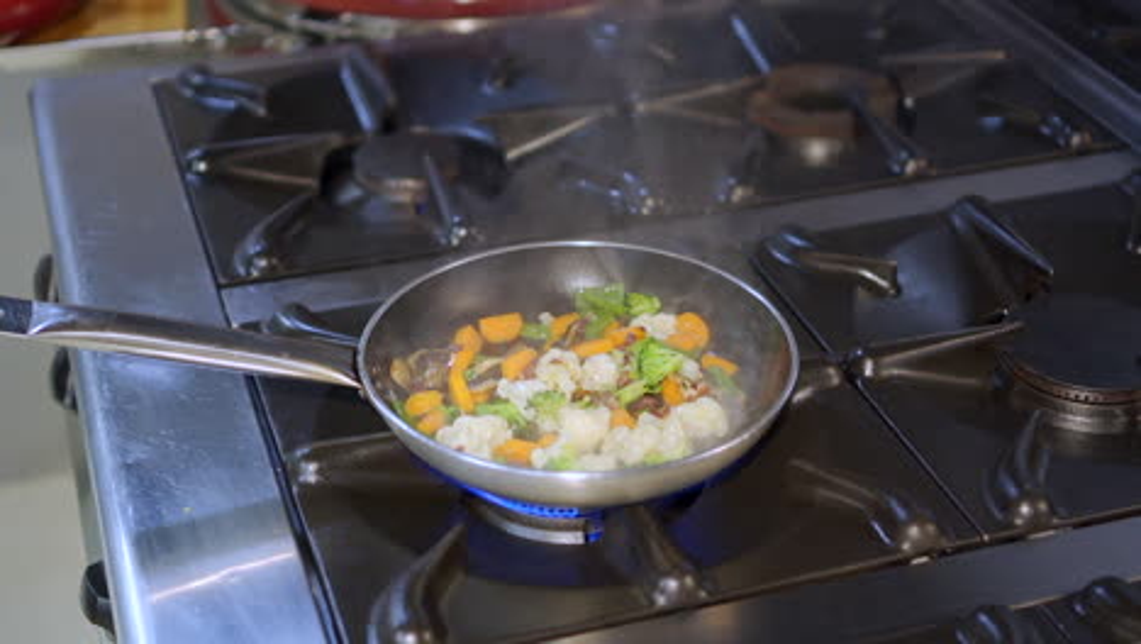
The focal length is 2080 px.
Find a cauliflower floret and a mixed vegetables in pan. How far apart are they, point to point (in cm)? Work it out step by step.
Cauliflower floret: pixel (647, 442), depth: about 116.1 cm
Mixed vegetables in pan: pixel (574, 386), depth: about 122.4 cm
Difference in the image plane: about 5.0 cm
Depth difference = 122.4 - 116.1 = 6.3 cm
Total distance = sqrt(difference in the image plane^2 + depth difference^2) = sqrt(5.0^2 + 6.3^2) = 8.0 cm
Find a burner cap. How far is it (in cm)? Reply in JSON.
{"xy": [410, 171], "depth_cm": 152.2}
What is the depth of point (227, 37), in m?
1.82
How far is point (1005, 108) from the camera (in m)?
1.61
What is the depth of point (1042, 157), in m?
1.55
